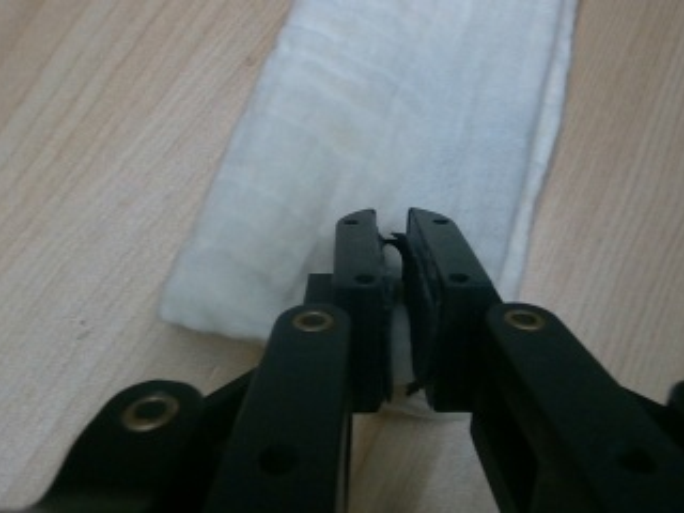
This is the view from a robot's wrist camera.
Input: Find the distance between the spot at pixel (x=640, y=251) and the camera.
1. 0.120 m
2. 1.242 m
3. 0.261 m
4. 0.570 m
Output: 1.
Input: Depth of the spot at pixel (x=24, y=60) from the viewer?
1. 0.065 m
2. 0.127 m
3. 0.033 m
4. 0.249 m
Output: 2.
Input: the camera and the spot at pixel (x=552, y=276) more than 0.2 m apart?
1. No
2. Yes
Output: 1.
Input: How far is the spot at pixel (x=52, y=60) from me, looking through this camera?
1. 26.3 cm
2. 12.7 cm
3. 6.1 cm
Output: 2.
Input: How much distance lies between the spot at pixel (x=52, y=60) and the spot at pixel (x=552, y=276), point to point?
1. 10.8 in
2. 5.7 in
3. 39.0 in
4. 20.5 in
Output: 2.
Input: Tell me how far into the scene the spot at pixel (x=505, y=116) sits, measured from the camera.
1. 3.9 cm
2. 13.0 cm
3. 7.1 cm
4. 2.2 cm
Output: 2.
